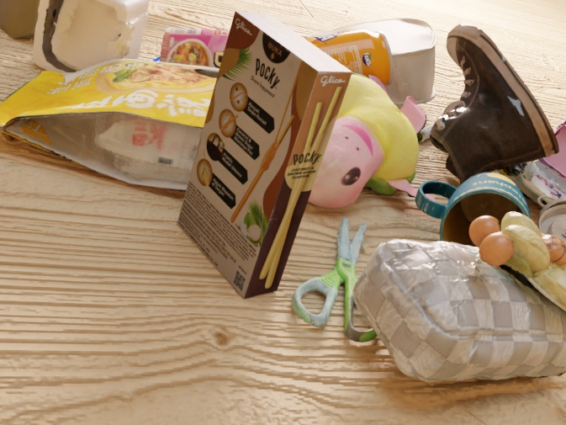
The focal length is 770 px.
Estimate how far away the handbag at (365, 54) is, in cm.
106.0
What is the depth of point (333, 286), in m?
0.625
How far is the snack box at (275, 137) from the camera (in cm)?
57.6
